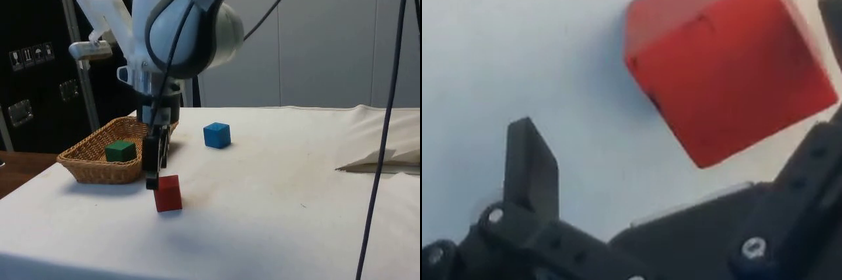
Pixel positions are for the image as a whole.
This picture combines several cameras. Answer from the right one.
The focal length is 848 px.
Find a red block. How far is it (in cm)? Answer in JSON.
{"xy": [729, 48], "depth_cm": 25.4}
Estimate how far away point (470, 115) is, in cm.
33.7
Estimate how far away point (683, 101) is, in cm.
26.6
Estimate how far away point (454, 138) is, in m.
0.34
